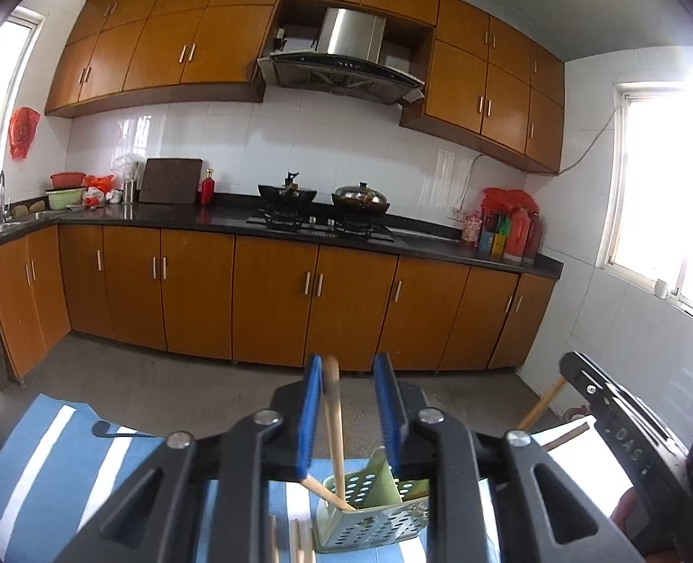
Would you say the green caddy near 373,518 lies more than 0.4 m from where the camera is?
No
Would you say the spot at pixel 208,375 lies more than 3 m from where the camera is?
No
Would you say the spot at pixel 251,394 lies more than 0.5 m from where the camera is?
Yes
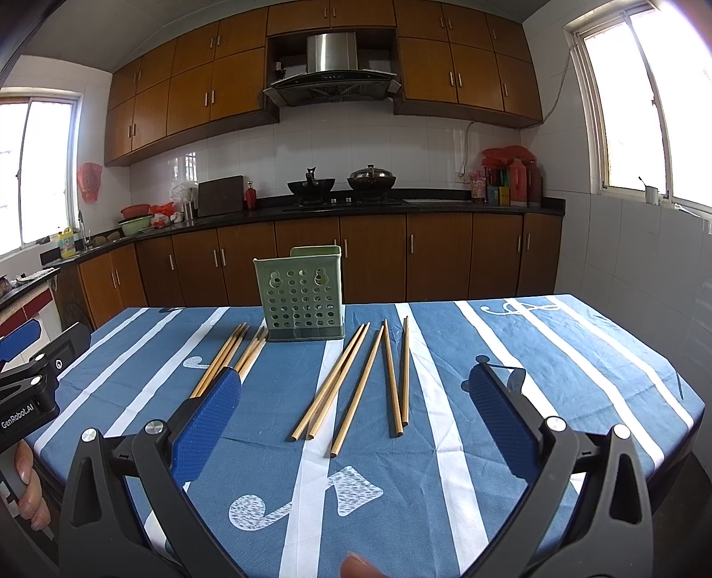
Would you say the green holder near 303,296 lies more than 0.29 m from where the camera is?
Yes
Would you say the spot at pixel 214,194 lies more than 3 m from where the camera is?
No
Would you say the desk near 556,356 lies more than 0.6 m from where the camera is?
No
